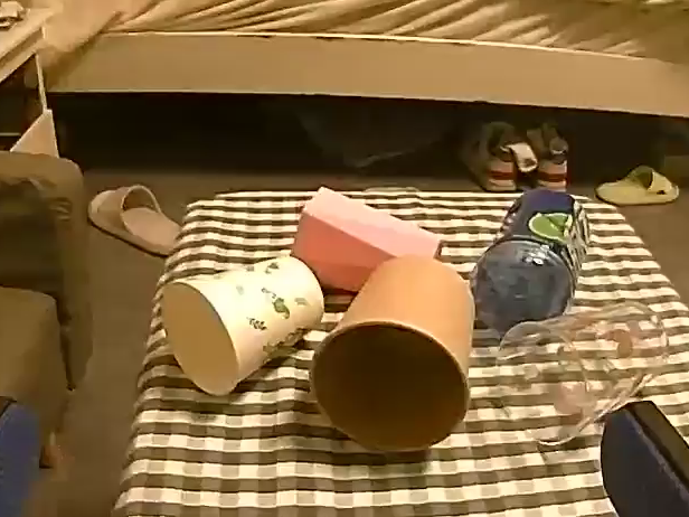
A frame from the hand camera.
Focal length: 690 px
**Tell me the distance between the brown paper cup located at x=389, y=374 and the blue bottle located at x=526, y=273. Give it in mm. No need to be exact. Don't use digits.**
one hundred twenty millimetres

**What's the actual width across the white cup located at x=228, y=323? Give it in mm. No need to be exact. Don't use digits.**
fifty-eight millimetres

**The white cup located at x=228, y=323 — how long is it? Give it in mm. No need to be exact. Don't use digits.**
ninety-five millimetres

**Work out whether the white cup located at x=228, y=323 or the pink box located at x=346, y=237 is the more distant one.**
the pink box

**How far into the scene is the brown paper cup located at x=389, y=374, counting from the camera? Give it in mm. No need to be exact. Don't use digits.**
three hundred eighty-three millimetres

